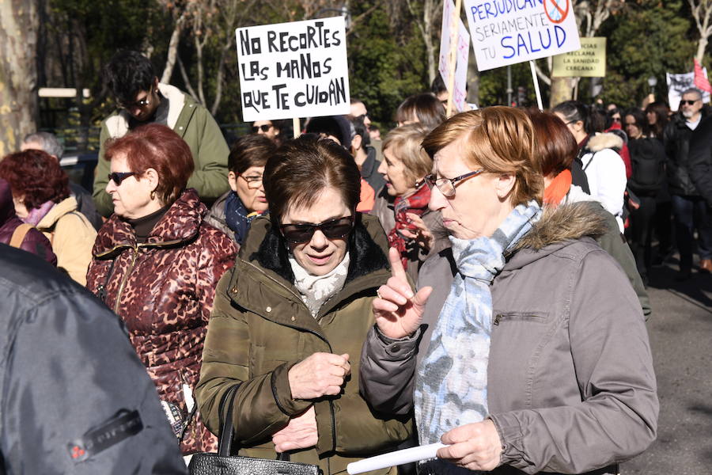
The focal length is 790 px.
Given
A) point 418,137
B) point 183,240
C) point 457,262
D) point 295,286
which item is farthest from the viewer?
point 418,137

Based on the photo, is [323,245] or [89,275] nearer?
[323,245]

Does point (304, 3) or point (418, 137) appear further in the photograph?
point (304, 3)

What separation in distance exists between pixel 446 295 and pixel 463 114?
1.75 ft

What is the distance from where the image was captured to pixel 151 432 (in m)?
1.14

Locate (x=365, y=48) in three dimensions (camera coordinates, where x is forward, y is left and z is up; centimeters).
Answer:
(3562, -41, 854)

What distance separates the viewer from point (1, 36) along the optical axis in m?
7.25

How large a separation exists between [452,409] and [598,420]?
1.33ft

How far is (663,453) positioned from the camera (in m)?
4.81

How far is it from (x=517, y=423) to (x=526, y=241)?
51cm

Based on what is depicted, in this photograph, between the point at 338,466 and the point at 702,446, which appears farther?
the point at 702,446

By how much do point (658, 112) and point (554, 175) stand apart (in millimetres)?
8467

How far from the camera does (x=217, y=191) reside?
4.97 metres

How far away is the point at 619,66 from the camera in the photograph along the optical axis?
133ft

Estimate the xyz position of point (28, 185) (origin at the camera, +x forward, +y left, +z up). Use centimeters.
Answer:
(462, 192, 30)

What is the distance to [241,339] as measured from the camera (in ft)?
8.43

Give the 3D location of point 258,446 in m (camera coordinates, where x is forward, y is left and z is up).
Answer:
(2.53, 0.31, -0.67)

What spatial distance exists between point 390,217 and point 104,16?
24714 millimetres

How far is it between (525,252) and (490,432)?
0.51m

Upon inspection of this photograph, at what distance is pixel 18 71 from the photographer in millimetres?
7445

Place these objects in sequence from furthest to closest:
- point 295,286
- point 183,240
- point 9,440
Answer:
1. point 183,240
2. point 295,286
3. point 9,440

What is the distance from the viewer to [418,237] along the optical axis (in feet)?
12.9

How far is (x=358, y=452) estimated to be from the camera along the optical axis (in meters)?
2.47
